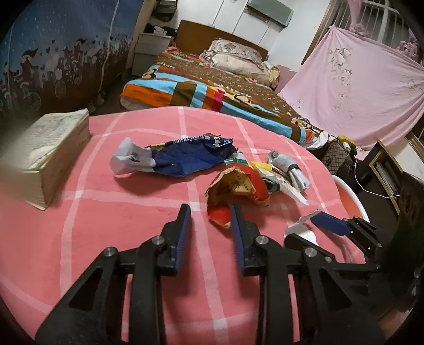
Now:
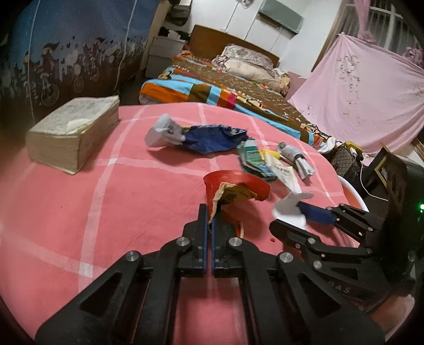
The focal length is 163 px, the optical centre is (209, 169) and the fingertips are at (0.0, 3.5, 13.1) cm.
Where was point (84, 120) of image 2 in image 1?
[46, 149]
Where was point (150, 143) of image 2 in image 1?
[116, 171]
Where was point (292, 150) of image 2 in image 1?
[286, 160]
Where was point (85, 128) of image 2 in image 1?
[45, 160]
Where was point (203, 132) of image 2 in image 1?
[180, 148]
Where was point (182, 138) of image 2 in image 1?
[152, 162]
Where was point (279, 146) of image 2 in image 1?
[271, 155]
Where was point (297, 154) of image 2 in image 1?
[291, 165]
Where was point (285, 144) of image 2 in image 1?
[277, 153]
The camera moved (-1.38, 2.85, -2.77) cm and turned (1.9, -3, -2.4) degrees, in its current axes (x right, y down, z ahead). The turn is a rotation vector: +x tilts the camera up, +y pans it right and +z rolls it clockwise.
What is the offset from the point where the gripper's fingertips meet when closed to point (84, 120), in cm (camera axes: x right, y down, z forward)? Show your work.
Match in image 1: (46, 149)
Lens distortion: too large to triangulate
Depth ≈ 12.7 cm
Right of the camera ≈ -12.9 cm
Down from the camera ≈ -5.0 cm
Offset = (right, down, depth) - fingertips = (-12.9, -5.0, 12.7) - (0.0, 3.5, 13.1) = (-12.9, -8.5, -0.4) cm
Between the fingers? no
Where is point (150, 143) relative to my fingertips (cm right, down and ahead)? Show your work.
Match in image 1: (116, 171)
Lens distortion: significant, but it mostly cancels in the depth
Without the rotation = (116, 171) rotated by (-1.9, 3, 2.4) degrees = (127, 173)
Parallax in y = 173 - 143 = 30 px
Pixels from centre = 173 - 169 = 4 px
Depth = (focal length * move down - pixels from centre * move ahead) / parallax = (163 * 2.85 - 4 * (-2.77)) / 30 = (464.55 - (-11.08)) / 30 = 475.63 / 30 = 15.9 cm
Right of the camera ≈ -6.1 cm
Down from the camera ≈ -2.6 cm
Offset = (right, down, depth) - fingertips = (-6.1, -2.6, 15.9) - (0.0, 3.5, 13.1) = (-6.1, -6.1, 2.8) cm
Between the fingers? no
